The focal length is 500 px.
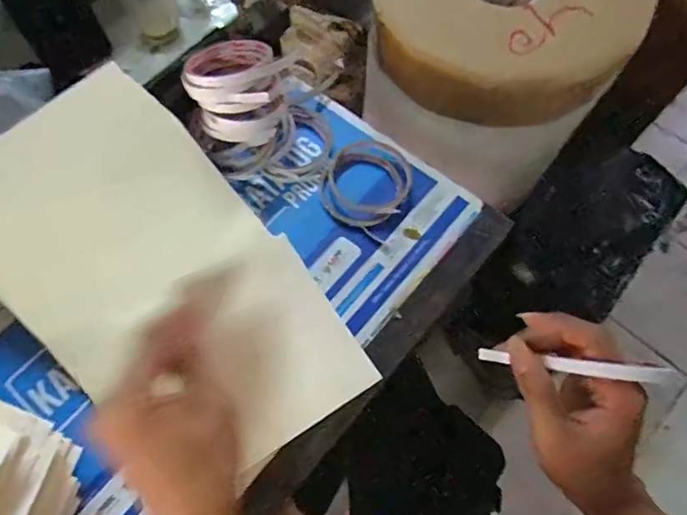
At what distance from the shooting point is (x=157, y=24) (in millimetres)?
580

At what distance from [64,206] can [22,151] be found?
0.180 feet

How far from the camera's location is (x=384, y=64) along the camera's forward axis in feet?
1.920

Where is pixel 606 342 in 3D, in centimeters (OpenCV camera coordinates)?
(16.0, 5.3, 31.6)

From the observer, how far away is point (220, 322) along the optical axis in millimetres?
448

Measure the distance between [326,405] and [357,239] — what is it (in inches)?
6.32

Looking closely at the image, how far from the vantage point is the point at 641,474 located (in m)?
1.384

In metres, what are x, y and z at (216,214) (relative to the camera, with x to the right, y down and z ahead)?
(-0.120, -0.040, 0.457)

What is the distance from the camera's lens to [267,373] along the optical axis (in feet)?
1.468

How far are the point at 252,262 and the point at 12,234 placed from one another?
0.202 meters

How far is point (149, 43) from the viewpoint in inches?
23.14

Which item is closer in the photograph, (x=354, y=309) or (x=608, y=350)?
(x=608, y=350)

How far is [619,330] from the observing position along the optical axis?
52.44 inches

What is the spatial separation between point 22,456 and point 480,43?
586 millimetres

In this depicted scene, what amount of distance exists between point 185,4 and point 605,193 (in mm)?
691

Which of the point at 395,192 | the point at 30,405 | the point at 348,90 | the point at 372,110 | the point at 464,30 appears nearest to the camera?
the point at 30,405

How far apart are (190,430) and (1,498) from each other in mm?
173

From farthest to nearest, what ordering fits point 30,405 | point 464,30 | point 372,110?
1. point 372,110
2. point 464,30
3. point 30,405

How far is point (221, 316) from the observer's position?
44.9 centimetres

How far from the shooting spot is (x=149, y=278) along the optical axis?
17.19 inches

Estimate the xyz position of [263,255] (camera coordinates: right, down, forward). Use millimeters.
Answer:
(-76, -1, 461)

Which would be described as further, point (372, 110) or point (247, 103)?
point (372, 110)

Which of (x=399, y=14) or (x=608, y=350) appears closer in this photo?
(x=608, y=350)
